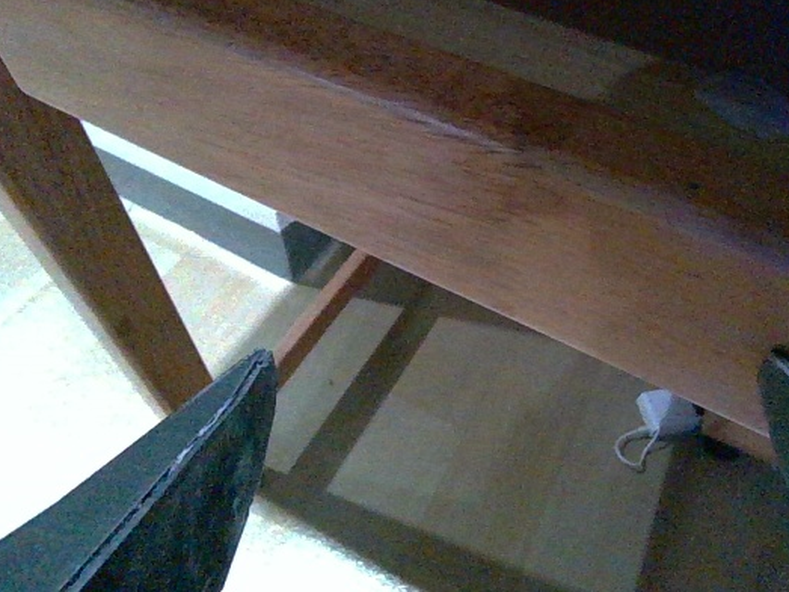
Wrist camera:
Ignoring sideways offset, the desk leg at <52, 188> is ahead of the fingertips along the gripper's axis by 7in.
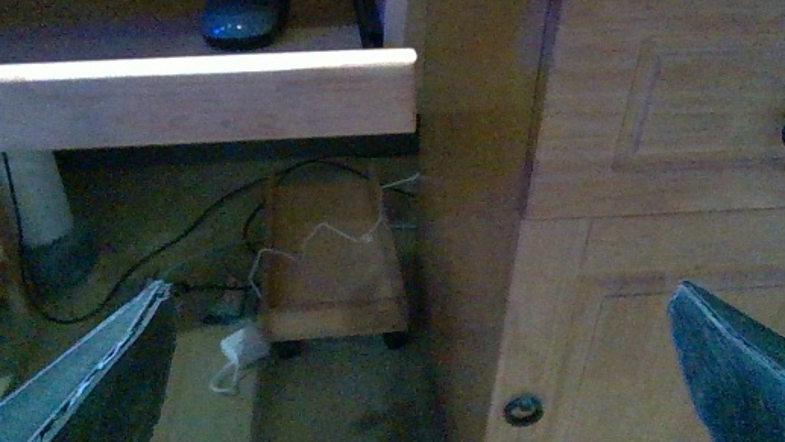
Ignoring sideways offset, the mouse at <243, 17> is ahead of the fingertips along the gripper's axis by 12in.
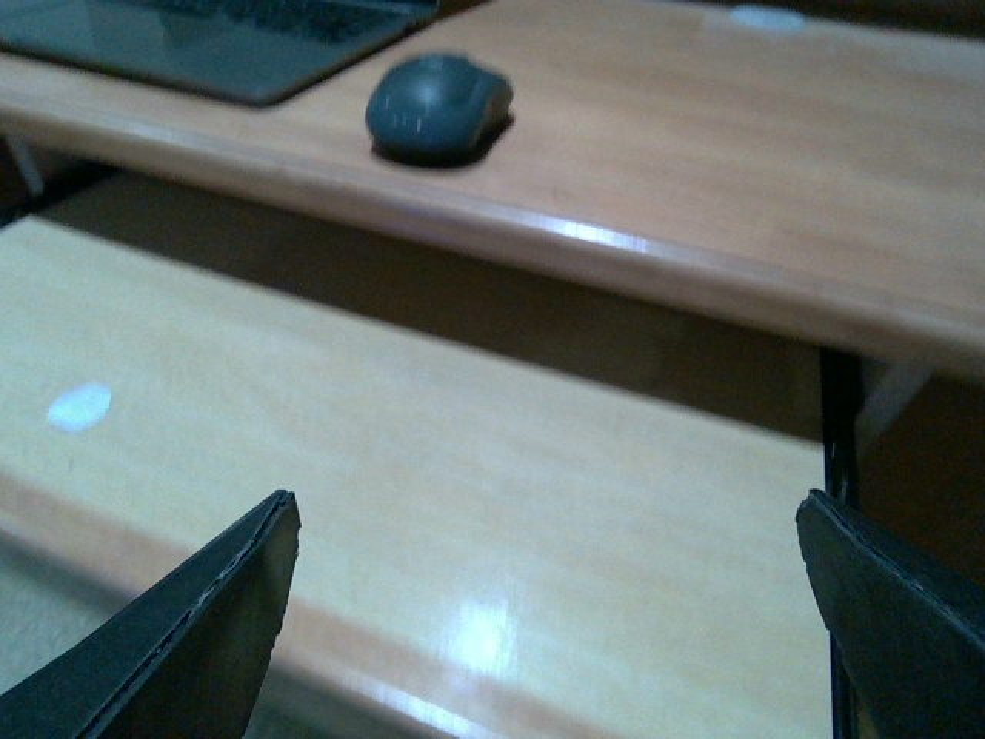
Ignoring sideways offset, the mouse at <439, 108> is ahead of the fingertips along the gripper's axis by 10in.
